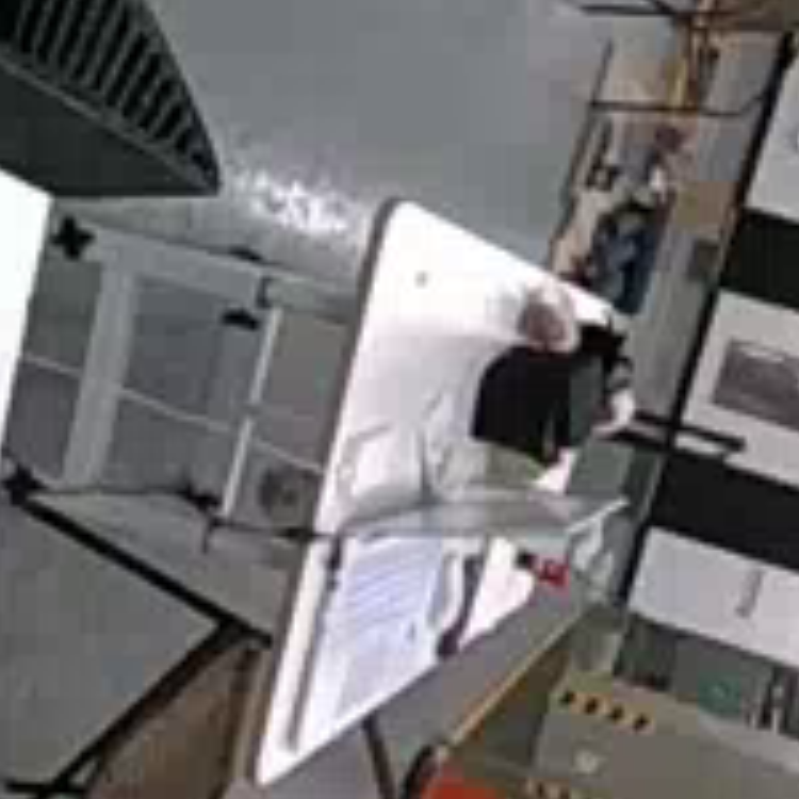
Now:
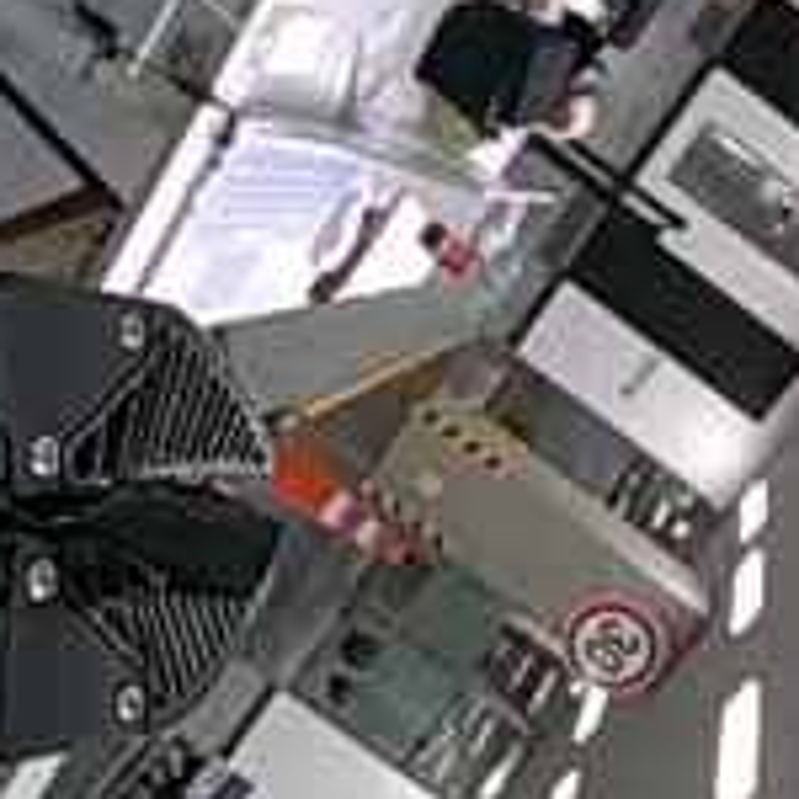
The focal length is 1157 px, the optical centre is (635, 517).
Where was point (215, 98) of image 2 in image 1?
[318, 533]
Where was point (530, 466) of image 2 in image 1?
[675, 712]
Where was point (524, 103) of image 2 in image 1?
[574, 424]
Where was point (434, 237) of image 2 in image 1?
[527, 559]
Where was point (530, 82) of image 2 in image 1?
[573, 406]
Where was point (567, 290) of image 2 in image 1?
[655, 536]
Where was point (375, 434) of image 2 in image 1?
[521, 735]
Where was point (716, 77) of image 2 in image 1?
[724, 300]
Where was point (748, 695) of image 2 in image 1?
out of view
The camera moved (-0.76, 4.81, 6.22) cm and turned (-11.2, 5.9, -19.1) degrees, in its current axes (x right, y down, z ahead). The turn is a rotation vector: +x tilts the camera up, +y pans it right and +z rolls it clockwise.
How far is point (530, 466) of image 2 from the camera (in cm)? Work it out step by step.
Same point in image 1: (675, 712)
Lens distortion: small
Without the rotation = (675, 712) rotated by (11.2, -5.9, 19.1) degrees = (530, 471)
Parallax in y = 471 - 466 = 5 px, too small to triangulate
Estimated depth ≈ 819.3 cm
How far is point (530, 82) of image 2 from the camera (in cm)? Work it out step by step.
Same point in image 1: (573, 406)
Lens distortion: small
Without the rotation = (573, 406) rotated by (11.2, -5.9, 19.1) degrees = (530, 137)
Parallax in y = 137 - 82 = 55 px
Pixels from centre = 137 - 517 = -380 px
Depth = (focal length * move down - pixels from centre * move ahead) / parallax = (1157 * 4.81 - (-380) * 6.22) / 55 = (5565.17 - (-2363.6)) / 55 = 7928.77 / 55 = 144.2 cm
